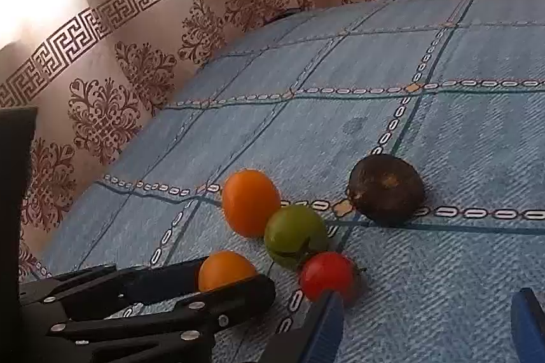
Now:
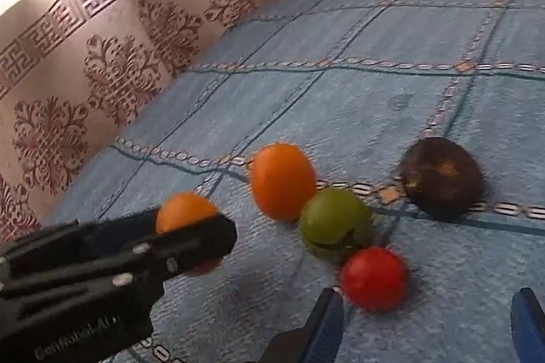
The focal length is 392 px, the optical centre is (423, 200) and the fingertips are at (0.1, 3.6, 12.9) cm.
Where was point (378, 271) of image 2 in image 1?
[331, 272]
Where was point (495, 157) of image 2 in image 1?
[437, 168]
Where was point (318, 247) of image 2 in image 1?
[281, 256]
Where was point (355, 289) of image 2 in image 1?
[311, 289]
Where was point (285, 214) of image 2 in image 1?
[254, 232]
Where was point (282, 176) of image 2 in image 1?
[249, 198]
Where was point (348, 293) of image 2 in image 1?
[307, 293]
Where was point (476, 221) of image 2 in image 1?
[419, 225]
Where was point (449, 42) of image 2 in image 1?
[400, 66]
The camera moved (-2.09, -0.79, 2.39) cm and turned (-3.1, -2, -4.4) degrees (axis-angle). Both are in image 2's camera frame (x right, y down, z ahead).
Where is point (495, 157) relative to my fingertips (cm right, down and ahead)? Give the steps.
In image 1: (437, 168)
Lens distortion: small
Without the rotation = (437, 168) rotated by (3.1, 2, 4.4) degrees = (454, 148)
Disparity in x = 454 - 495 = -41 px
Pixels from centre = 454 - 423 = 31 px
Depth = (focal length × move right - pixels from centre × move ahead) / disparity = (392 × (-2.09) - 31 × 2.39) / (-41) = (-819.28 - 74.09) / (-41) = -893.37 / (-41) = 21.8 cm
Right of the camera = (x - centre x) × depth / focal length = (495 - 423) × 21.8 / 392 = 4.0 cm
Down from the camera = (y - centre y) × depth / focal length = (157 - 200) × 21.8 / 392 = -2.4 cm
From the fingertips = (right, down, depth) - fingertips = (4.0, -2.4, 21.8) - (0.1, 3.6, 12.9) = (3.9, -6.0, 8.9) cm
If I closed now, would that point be between the fingertips? no
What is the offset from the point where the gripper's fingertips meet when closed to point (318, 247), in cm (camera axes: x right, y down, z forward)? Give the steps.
In image 1: (281, 256)
Lens distortion: too large to triangulate
Depth ≈ 17.0 cm
Right of the camera ≈ -4.7 cm
Down from the camera ≈ 2.1 cm
From the fingertips = (right, down, depth) - fingertips = (-4.7, 2.1, 17.0) - (0.1, 3.6, 12.9) = (-4.8, -1.5, 4.1) cm
If I closed now, would that point be between the fingertips? no
